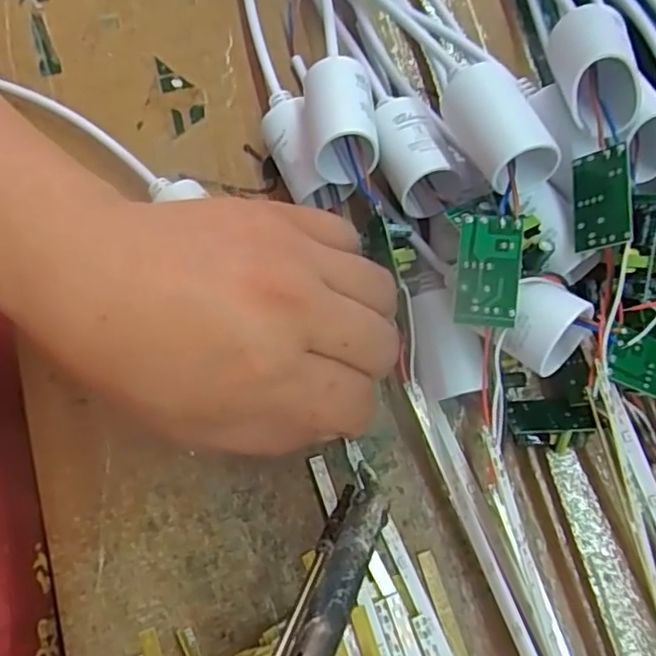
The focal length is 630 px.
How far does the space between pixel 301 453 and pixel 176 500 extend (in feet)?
0.18

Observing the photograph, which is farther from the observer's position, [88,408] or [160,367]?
[88,408]

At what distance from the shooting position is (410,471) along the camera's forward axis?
10.51 inches

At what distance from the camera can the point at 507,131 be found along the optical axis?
21.7 cm

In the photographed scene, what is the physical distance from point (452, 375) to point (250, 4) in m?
0.20

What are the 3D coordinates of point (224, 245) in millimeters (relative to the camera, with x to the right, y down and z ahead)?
(-33, -27, 205)

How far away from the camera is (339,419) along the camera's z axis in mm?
214

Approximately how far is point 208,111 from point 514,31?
0.499ft

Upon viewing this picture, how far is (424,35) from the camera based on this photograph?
0.25 m

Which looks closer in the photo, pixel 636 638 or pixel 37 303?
pixel 37 303

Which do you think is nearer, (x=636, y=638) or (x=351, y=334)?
(x=351, y=334)

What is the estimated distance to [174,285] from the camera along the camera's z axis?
0.20 m

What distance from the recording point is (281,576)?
259 millimetres

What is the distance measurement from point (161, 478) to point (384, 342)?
117mm

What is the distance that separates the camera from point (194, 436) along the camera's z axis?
0.22 m

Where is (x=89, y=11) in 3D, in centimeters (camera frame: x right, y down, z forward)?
(-11.6, -15.4, 30.9)

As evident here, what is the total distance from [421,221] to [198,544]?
16.2 centimetres

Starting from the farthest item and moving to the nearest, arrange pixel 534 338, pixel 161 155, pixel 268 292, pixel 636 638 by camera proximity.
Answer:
pixel 161 155 → pixel 636 638 → pixel 534 338 → pixel 268 292

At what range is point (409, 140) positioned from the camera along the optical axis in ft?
0.81

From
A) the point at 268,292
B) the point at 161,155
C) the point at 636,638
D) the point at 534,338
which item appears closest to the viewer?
the point at 268,292

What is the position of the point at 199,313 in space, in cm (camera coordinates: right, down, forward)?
(-3.9, -0.4, 19.1)

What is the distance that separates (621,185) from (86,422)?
0.752ft

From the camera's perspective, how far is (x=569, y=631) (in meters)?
0.25
